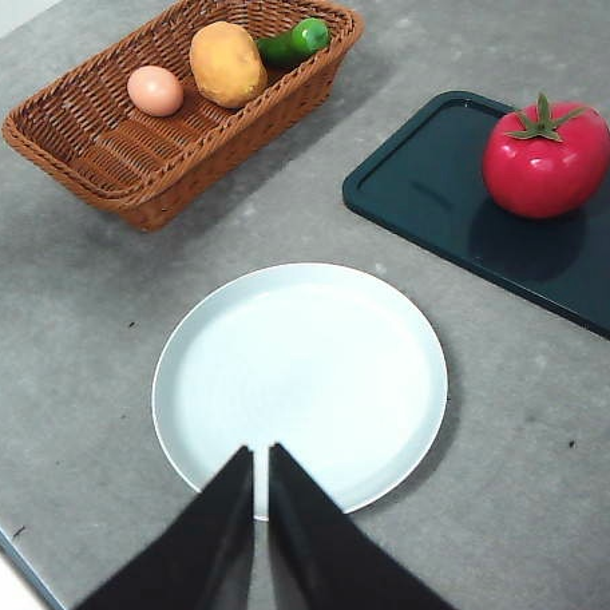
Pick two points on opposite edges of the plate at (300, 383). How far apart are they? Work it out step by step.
Real size ≈ 18.6 cm
Opposite edges: (158, 363), (446, 402)
Apparent size = √((446 − 158)² + (402 − 363)²) = 291 px
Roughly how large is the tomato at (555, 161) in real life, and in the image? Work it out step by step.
Real size ≈ 7.7 cm
Opposite edges: (486, 144), (604, 173)
Apparent size = √((604 − 486)² + (173 − 144)²) = 122 px
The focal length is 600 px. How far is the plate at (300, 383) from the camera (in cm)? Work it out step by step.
Distance = focal length × real size / apparent size = 600 × 18.6 / 291 = 38.4 cm
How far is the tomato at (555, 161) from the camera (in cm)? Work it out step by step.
Distance = focal length × real size / apparent size = 600 × 7.7 / 122 = 37.9 cm
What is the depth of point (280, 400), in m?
0.389
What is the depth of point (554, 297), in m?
0.391
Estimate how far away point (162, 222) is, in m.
0.504
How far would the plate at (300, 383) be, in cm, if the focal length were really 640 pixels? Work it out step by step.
Distance = focal length × real size / apparent size = 640 × 18.6 / 291 = 40.9 cm
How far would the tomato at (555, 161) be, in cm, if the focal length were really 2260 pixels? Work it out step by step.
Distance = focal length × real size / apparent size = 2260 × 7.7 / 122 = 142.6 cm
